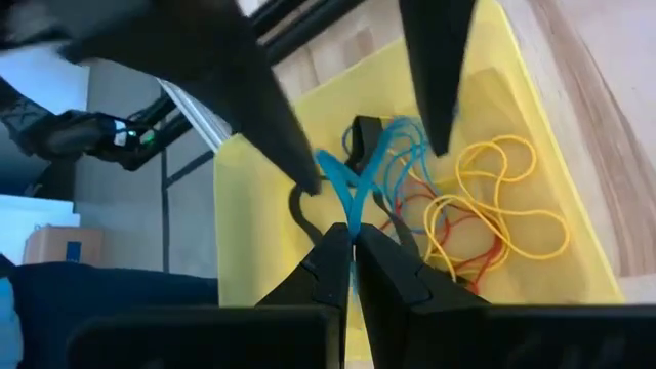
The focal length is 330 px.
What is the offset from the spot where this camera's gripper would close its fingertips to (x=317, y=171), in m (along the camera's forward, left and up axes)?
(0.006, 0.014, 0.023)

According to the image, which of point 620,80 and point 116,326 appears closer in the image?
point 116,326

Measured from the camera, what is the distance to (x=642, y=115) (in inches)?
7.28

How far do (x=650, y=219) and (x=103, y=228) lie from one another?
3.097 meters

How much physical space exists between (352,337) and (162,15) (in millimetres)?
259

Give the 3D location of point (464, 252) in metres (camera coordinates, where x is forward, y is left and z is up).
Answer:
(0.227, -0.095, -0.047)

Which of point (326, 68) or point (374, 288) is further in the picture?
point (326, 68)

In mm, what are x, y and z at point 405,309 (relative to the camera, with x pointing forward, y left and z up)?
(60, -14, -23)

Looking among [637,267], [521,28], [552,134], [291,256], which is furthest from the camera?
[291,256]

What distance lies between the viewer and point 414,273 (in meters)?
0.070

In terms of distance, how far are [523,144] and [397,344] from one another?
200 millimetres

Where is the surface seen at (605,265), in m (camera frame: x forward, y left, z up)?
(0.183, -0.155, -0.045)

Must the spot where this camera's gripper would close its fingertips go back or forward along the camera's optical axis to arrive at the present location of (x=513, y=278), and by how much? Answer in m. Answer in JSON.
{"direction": "forward", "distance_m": 0.099}

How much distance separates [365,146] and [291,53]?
17.4 cm

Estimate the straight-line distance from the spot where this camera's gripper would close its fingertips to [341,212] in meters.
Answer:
0.187

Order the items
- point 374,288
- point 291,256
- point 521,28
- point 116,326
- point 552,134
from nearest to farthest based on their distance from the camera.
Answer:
point 116,326, point 374,288, point 552,134, point 521,28, point 291,256

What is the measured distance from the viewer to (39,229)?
7.456 feet

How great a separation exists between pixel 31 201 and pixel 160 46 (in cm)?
346.2

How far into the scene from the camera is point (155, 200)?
2129 millimetres

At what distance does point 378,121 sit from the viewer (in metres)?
0.281

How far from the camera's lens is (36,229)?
232.9 cm

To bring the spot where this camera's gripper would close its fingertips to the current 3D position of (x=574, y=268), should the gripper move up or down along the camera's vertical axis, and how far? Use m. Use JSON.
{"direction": "down", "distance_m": 0.030}

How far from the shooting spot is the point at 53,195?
3.091m

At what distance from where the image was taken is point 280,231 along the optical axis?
0.336 metres

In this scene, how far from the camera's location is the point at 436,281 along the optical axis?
0.067m

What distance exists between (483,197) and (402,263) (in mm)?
176
